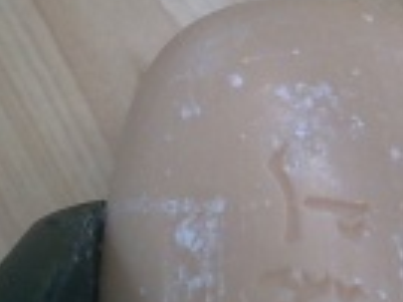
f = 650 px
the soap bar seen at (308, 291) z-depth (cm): 6.8
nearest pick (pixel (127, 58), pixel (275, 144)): pixel (275, 144)
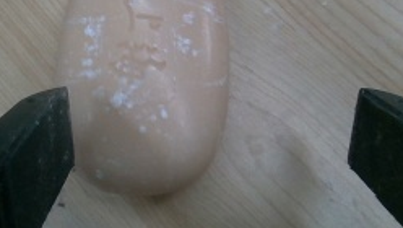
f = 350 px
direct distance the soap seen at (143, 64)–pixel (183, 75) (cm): 1.2
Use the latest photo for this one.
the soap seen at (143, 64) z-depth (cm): 10.6
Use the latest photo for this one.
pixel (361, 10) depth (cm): 14.2
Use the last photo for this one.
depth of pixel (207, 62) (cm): 11.0
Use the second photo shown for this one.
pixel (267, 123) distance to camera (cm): 13.0
